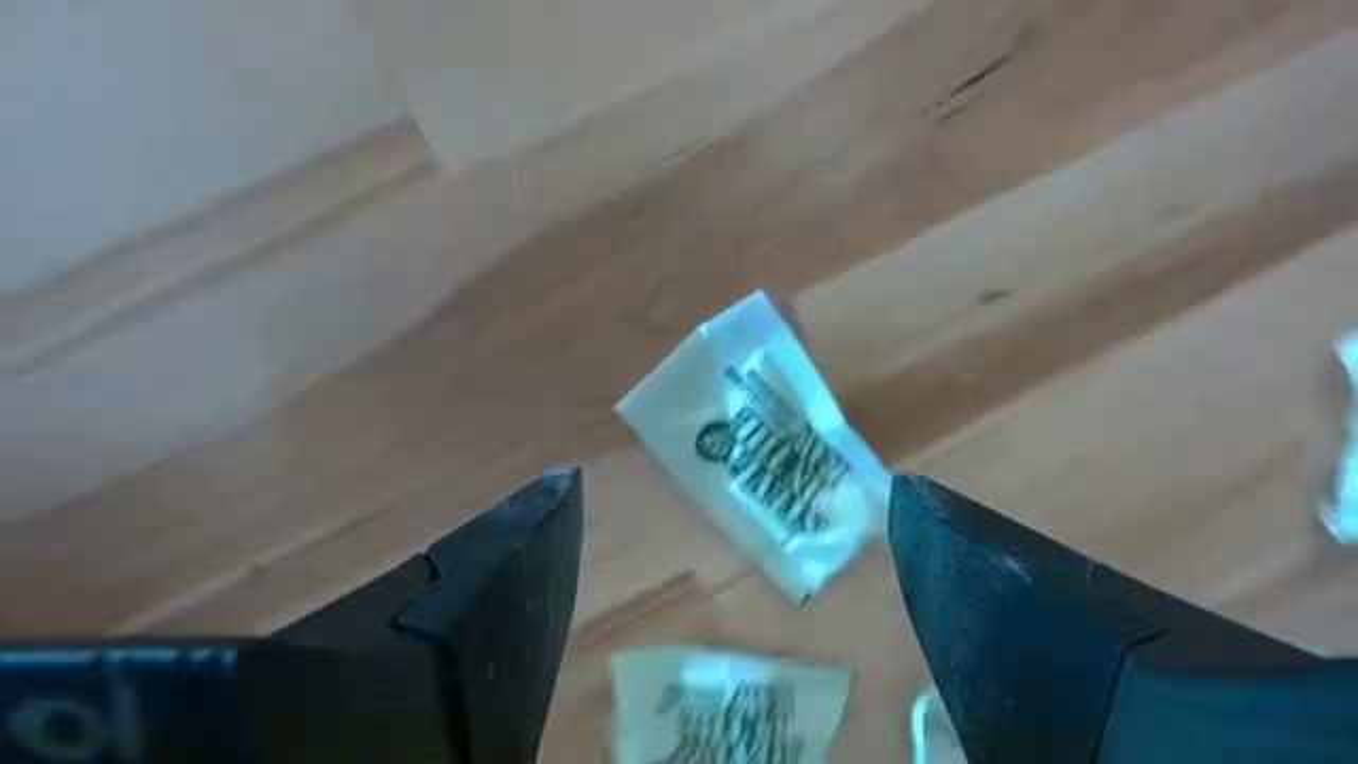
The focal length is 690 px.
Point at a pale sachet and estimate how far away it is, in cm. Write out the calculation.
Position in the image: (733, 414)
Endpoints: (703, 506), (832, 396)
Span in pixels = √((832 − 703)² + (506 − 396)²) = 170 px
Physical span ≈ 3.4 cm
Depth = focal length × physical span / span in pixels = 690 × 3.4 / 170 = 13.8 cm
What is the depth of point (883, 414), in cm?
14.3
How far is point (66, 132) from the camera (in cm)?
9.8
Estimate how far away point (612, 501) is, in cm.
13.5
